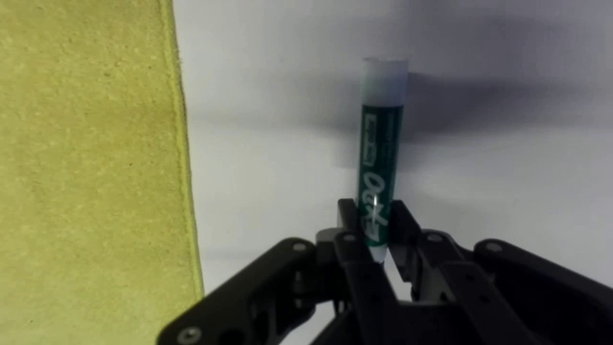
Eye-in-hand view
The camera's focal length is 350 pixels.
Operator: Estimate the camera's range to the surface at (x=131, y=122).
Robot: 7.8 inches
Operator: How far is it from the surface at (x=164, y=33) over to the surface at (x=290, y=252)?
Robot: 5.2 inches
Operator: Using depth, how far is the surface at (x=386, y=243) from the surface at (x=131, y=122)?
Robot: 6.0 inches
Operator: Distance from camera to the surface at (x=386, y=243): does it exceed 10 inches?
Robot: no
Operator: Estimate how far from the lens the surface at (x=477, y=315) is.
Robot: 3.2 inches
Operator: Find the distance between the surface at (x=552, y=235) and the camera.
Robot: 8.5 inches
